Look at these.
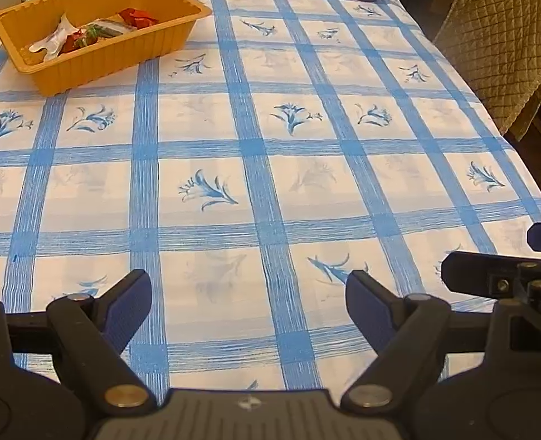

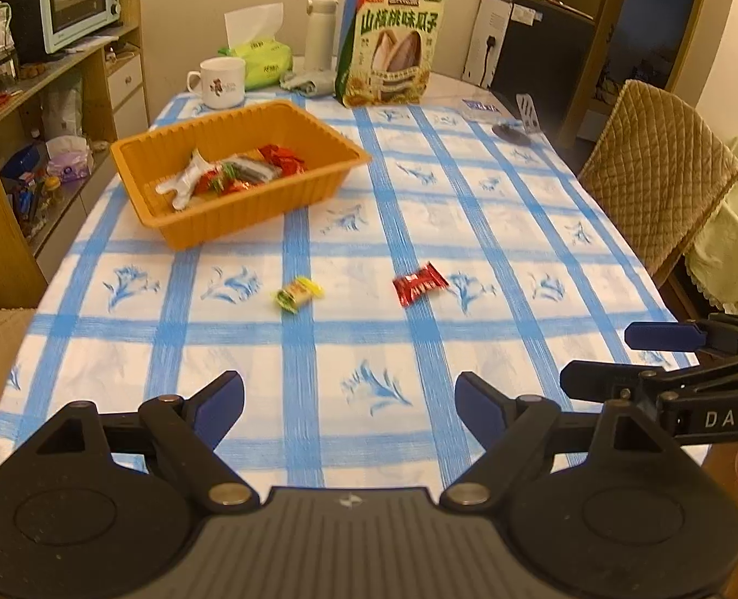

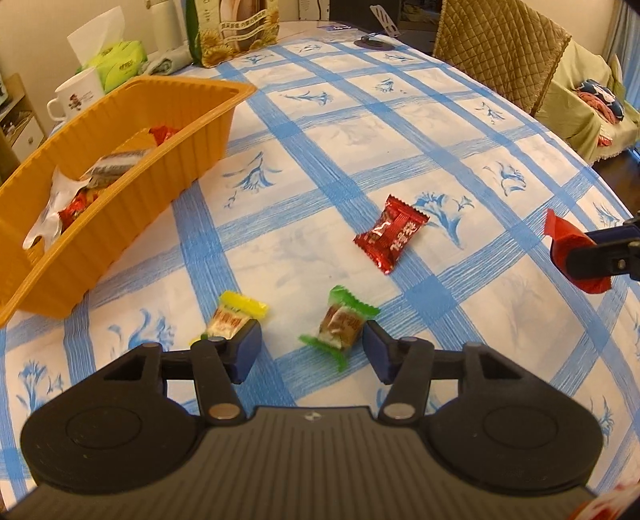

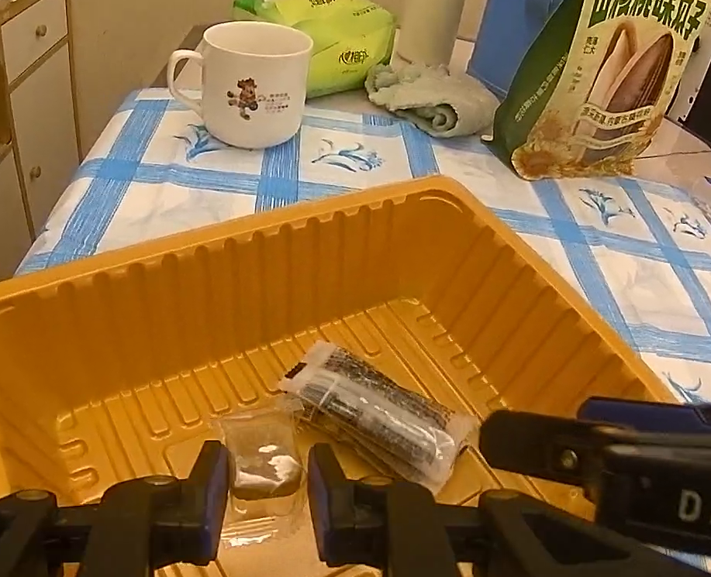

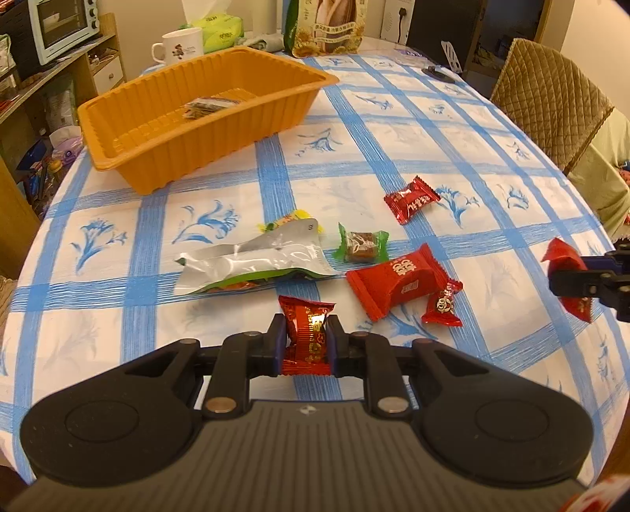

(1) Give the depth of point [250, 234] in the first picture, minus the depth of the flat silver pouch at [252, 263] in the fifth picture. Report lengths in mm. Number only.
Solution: 197
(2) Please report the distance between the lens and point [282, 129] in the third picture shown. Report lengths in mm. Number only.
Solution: 296
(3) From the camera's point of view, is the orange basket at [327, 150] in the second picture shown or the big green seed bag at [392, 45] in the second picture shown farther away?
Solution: big green seed bag
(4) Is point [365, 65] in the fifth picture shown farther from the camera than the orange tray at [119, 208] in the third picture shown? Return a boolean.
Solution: True
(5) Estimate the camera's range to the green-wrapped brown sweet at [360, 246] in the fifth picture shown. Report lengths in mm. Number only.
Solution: 216
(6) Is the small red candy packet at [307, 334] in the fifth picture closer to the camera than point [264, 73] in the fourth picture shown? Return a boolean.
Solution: True
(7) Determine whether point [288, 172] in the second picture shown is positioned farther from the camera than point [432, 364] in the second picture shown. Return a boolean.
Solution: True
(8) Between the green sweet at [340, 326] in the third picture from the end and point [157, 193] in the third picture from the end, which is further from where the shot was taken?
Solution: point [157, 193] in the third picture from the end
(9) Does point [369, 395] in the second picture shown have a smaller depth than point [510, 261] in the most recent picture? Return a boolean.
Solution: False
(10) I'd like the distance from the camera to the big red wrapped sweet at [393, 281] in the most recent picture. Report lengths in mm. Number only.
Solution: 186
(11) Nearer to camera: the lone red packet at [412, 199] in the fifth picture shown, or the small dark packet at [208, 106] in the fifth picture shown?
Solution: lone red packet
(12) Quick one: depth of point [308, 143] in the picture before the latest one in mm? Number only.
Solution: 463
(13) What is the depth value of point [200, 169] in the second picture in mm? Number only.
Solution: 478
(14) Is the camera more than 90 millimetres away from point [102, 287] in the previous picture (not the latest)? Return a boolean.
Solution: True
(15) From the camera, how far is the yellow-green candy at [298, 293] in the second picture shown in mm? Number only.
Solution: 379
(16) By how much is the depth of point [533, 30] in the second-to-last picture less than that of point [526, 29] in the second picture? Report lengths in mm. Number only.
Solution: 428
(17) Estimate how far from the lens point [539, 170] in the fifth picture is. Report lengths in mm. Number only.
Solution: 358
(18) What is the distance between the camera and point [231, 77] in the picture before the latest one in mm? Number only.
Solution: 389
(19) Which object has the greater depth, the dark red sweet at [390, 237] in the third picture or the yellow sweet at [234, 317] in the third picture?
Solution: dark red sweet
